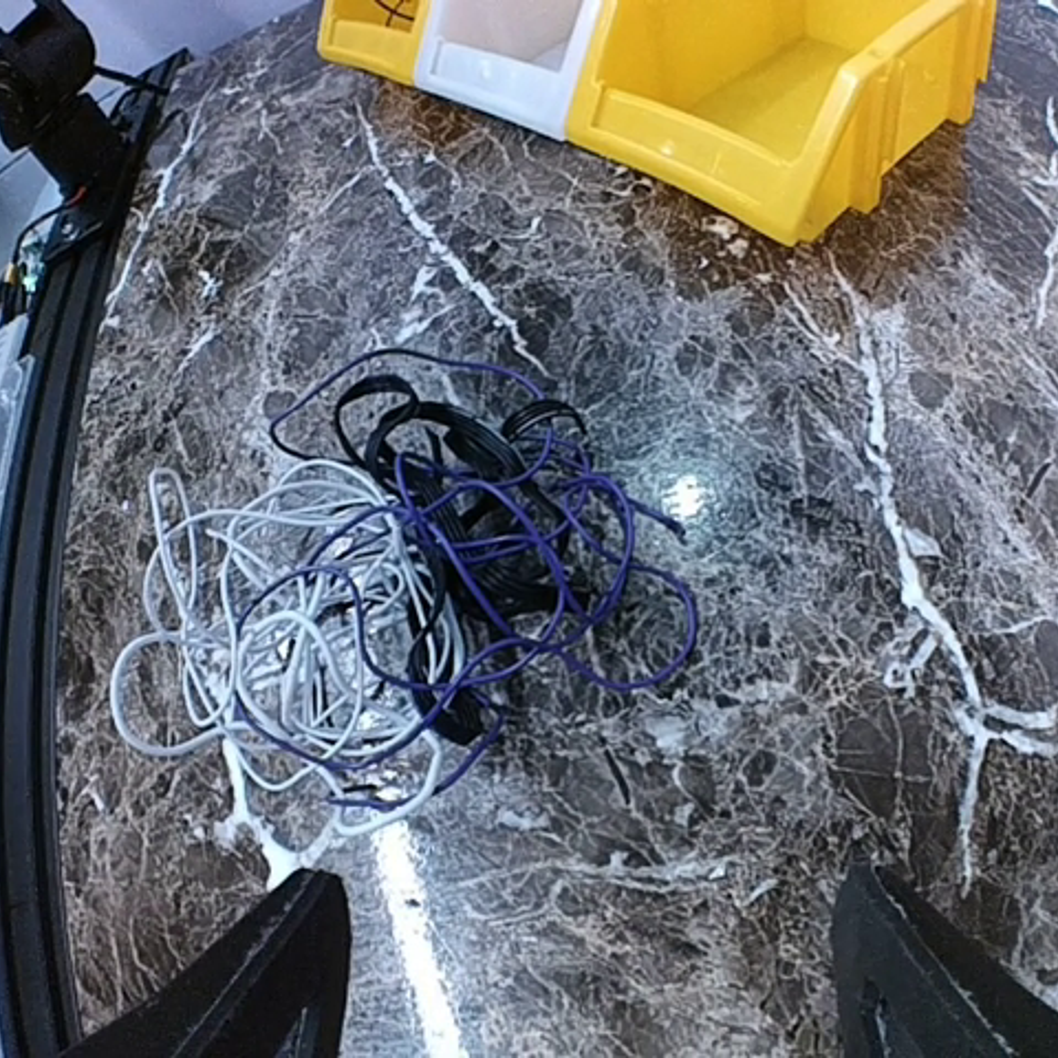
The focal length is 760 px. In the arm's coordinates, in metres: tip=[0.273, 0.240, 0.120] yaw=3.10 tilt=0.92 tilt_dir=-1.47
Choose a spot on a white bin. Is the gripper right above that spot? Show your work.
White bin: at (512, 67)
Going straight down, the gripper lands at: (664, 896)
Offset right in the picture ~ -0.049 m
Offset up in the picture ~ 0.332 m
Picture right, in the arm's axes = (cos(yaw), sin(yaw)) = (cos(3.10), sin(3.10)) = (-0.999, 0.042)
Picture up, in the arm's axes = (-sin(yaw), cos(yaw)) = (-0.042, -0.999)
Move = offset right * picture right + offset up * picture up = -0.049 * (-0.999, 0.042) + 0.332 * (-0.042, -0.999) = (0.035, -0.334) m
Goal = tip + move = (0.273, 0.240) + (0.035, -0.334) = (0.308, -0.094) m
Length of the move = sqrt(0.035**2 + (-0.334)**2) = 0.336 m
Lined up (within 0.02 m)? 0.336 >= 0.02, so no
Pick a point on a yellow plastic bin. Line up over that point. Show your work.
Yellow plastic bin: at (776, 109)
Going straight down, the gripper lands at: (664, 896)
Offset right in the picture ~ 0.072 m
Offset up in the picture ~ 0.325 m
Picture right, in the arm's axes = (cos(yaw), sin(yaw)) = (cos(3.10), sin(3.10)) = (-0.999, 0.042)
Picture up, in the arm's axes = (-sin(yaw), cos(yaw)) = (-0.042, -0.999)
Move = offset right * picture right + offset up * picture up = 0.072 * (-0.999, 0.042) + 0.325 * (-0.042, -0.999) = (-0.086, -0.322) m
Goal = tip + move = (0.273, 0.240) + (-0.086, -0.322) = (0.187, -0.082) m
Length of the move = sqrt((-0.086)**2 + (-0.322)**2) = 0.333 m
Lined up to begin with (within 0.02 m)? 0.333 >= 0.02, so no
